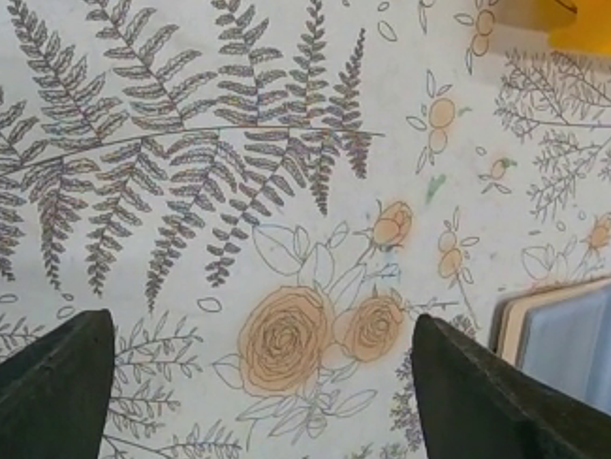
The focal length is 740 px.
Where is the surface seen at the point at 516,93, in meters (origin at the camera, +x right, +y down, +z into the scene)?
(0.082, -0.053, 0.291)

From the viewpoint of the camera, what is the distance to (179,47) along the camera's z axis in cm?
20.1

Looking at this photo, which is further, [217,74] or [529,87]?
[529,87]

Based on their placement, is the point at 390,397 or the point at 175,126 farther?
the point at 390,397

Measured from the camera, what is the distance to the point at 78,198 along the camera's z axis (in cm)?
19.4

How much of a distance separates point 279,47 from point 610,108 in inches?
7.17

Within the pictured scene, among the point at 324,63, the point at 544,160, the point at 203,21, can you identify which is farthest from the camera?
the point at 544,160

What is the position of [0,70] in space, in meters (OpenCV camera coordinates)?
(-0.073, -0.038, 0.174)

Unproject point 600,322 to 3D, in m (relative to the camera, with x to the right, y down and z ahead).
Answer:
(0.142, 0.045, 0.359)

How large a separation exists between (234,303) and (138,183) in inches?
2.10

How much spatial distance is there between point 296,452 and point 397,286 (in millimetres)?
72

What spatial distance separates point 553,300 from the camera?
1.101 feet

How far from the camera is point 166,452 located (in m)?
0.233

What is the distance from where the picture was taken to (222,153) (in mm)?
217

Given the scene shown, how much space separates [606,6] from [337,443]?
0.180m

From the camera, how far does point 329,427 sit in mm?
277

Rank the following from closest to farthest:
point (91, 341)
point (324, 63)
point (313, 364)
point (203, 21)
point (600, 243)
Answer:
point (91, 341), point (203, 21), point (324, 63), point (313, 364), point (600, 243)

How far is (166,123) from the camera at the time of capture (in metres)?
0.204

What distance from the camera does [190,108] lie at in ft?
0.680

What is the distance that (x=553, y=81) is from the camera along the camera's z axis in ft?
0.995

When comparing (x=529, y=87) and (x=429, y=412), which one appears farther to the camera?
(x=529, y=87)

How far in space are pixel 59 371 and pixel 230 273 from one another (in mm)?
122
